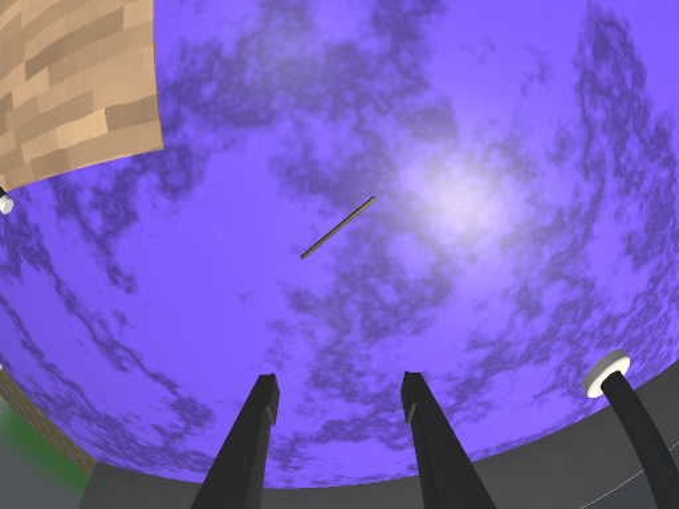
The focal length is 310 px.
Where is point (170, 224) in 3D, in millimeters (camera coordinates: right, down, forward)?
(-132, -23, 214)

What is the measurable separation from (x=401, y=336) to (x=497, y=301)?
3.77 inches

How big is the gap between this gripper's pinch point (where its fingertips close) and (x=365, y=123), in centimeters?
15.3

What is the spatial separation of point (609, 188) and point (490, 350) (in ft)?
0.667

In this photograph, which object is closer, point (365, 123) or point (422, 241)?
point (365, 123)

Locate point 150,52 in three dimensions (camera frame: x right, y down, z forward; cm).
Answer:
(-13.0, -13.9, 15.0)

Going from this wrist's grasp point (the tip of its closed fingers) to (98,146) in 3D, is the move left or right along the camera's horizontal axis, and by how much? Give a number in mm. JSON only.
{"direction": "left", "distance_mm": 189}

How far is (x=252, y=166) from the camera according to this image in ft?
0.644

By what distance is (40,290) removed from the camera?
9.72 inches

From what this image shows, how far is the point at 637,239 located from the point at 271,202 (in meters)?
0.377

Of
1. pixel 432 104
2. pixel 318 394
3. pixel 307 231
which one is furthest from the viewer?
pixel 318 394

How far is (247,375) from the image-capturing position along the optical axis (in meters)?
0.295

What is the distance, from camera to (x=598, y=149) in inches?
7.27

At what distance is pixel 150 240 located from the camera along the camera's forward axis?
0.723 ft

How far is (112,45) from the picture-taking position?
14.3cm

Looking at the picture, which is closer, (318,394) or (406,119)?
(406,119)

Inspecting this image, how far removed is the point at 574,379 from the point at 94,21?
674mm

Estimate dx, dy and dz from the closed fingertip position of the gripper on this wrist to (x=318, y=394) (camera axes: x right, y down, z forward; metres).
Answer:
(-0.023, 0.093, 0.178)

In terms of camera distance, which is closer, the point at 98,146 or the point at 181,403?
the point at 98,146

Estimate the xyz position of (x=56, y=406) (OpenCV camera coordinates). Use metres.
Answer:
(-0.591, 0.317, 0.389)

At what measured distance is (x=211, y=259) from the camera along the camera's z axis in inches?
9.03

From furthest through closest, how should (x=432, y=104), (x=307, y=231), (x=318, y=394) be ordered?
1. (x=318, y=394)
2. (x=307, y=231)
3. (x=432, y=104)

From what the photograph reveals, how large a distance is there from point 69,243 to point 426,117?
13.09 inches

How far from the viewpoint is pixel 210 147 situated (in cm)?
18.9

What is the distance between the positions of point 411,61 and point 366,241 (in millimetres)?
130

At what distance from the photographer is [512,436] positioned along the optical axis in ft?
1.308

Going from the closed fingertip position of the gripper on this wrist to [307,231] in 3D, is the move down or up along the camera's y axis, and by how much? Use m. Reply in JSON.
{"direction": "up", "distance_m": 0.076}
